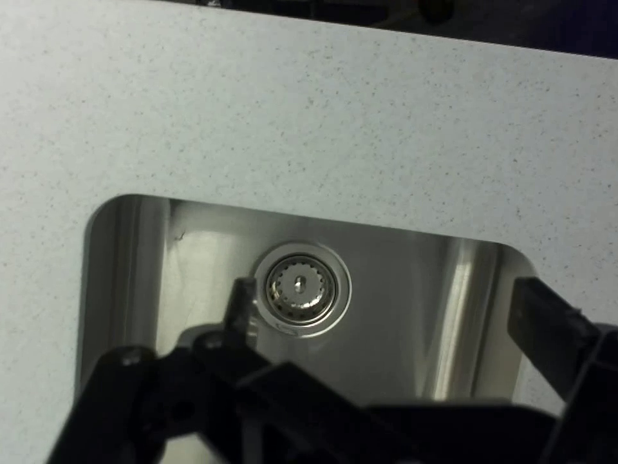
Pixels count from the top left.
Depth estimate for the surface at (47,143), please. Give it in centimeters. Close to 37.6 centimeters.
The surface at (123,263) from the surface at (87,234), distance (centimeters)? I get 11.9 centimeters.
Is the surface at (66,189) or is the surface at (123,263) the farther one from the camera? The surface at (123,263) is further away.
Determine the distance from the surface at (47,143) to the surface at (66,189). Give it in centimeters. I'd say 4.0 centimeters.
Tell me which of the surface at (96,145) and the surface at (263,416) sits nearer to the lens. The surface at (263,416), I think.
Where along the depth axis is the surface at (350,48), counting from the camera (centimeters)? It's 36.7 centimeters away.
